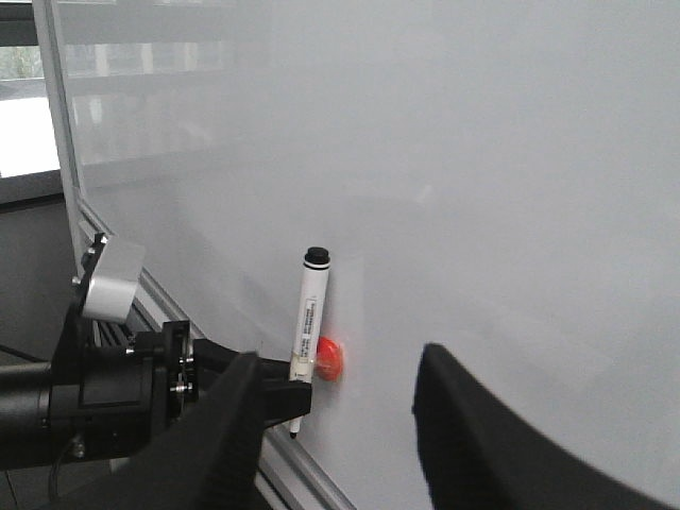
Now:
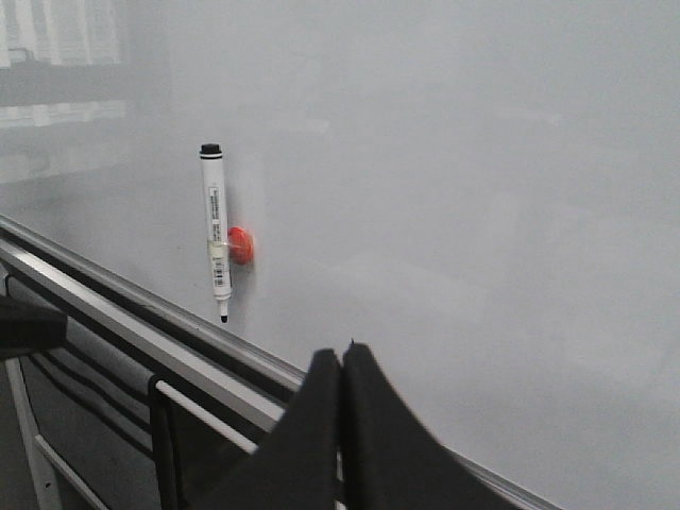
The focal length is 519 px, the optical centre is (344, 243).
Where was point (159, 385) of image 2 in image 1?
hidden
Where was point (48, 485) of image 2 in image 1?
hidden
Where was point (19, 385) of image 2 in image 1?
hidden
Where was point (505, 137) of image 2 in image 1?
out of view
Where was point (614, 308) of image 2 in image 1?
out of view
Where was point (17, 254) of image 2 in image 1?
hidden
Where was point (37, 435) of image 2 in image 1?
hidden
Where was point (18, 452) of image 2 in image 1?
hidden
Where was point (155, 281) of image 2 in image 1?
hidden
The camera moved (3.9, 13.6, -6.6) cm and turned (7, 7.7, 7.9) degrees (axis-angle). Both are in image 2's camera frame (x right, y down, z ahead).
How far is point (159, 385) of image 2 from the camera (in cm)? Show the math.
Same point in image 1: hidden, so can't triangulate
Depth by eye ≈ 55.3 cm
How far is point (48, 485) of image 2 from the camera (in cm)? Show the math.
Same point in image 1: hidden, so can't triangulate
Depth by eye ≈ 98.5 cm
